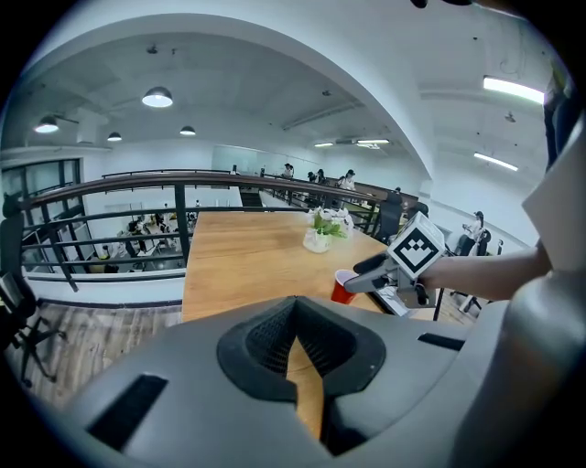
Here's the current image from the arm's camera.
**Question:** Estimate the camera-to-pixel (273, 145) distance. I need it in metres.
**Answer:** 5.49 metres

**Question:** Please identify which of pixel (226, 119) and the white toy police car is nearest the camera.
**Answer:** I don't see the white toy police car anywhere in the frame.

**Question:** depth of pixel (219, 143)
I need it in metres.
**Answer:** 4.43 metres

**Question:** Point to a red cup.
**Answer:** (341, 296)

